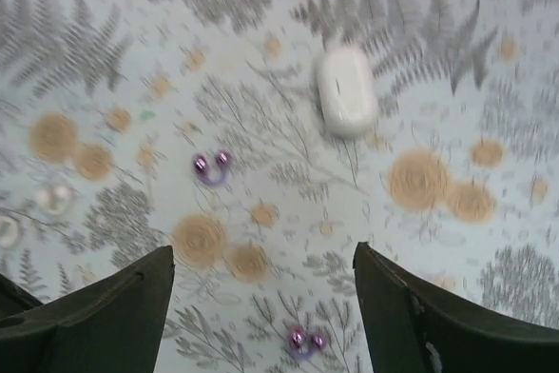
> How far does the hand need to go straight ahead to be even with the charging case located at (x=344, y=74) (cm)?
16.1 cm
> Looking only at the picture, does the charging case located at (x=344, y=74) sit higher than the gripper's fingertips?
yes
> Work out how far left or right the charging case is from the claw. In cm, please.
right: 5.5 cm
